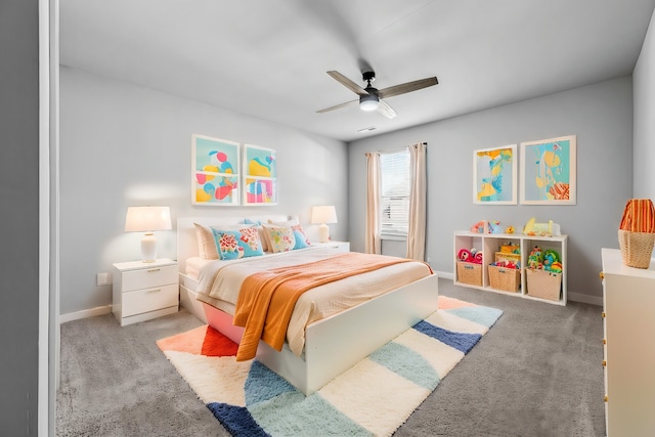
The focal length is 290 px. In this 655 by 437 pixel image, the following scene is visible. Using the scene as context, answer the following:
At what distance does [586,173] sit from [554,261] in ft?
3.53

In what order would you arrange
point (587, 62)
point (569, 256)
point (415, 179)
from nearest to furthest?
point (587, 62), point (569, 256), point (415, 179)

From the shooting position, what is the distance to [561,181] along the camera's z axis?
3.47 m

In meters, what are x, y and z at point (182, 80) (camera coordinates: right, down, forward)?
(-1.54, -1.47, 3.04)

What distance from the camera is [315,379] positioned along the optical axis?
5.70 ft

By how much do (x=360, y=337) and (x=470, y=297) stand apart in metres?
2.11

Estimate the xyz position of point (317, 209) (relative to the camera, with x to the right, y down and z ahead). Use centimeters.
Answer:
(-17, -16, 486)

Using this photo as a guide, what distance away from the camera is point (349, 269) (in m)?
2.45

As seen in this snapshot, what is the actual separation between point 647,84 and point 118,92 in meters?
4.84

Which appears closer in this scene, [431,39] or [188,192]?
[431,39]

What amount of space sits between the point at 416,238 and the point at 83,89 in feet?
15.1

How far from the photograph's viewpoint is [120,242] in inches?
121

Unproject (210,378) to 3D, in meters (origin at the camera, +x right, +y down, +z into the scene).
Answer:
(-0.77, 1.04, 1.87)

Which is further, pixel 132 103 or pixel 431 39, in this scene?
pixel 132 103

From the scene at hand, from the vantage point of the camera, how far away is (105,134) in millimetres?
2963

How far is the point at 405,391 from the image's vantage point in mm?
1729

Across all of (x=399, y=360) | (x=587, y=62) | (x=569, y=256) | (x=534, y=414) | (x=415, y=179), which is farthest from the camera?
(x=415, y=179)

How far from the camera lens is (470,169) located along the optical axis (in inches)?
165

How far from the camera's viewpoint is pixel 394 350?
2195 mm

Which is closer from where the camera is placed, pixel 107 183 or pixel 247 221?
pixel 107 183

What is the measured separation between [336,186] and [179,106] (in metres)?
3.00

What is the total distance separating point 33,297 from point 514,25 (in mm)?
3013

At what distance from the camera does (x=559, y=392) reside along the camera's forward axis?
5.69 ft
